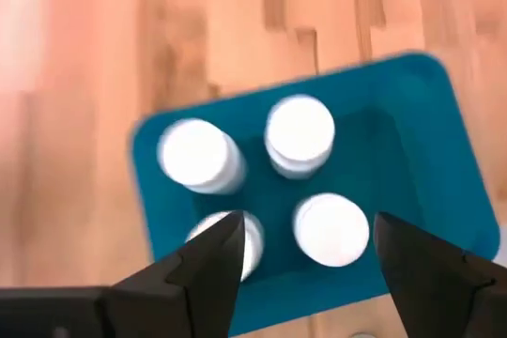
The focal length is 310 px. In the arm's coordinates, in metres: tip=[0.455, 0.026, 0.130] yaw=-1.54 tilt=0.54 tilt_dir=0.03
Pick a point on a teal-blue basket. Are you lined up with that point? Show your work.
Teal-blue basket: at (422, 141)
Where the gripper would land: (303, 227)
Error right in the picture ≈ 0.088 m
Error up in the picture ≈ 0.060 m
Picture right, in the arm's axes = (cos(yaw), sin(yaw)) = (cos(-1.54), sin(-1.54)) = (0.031, -1.000)
Picture up, in the arm's axes = (-sin(yaw), cos(yaw)) = (1.000, 0.031)
Move = error right × picture right + error up × picture up = 0.088 × (0.031, -1.000) + 0.060 × (1.000, 0.031) = (0.063, -0.086) m
Target = tip + move = (0.455, 0.026) + (0.063, -0.086) = (0.518, -0.060) m
Distance to move = √(0.063² + (-0.086)²) = 0.107 m
Lined up (within 0.02 m)? 0.107 ≥ 0.02, so no
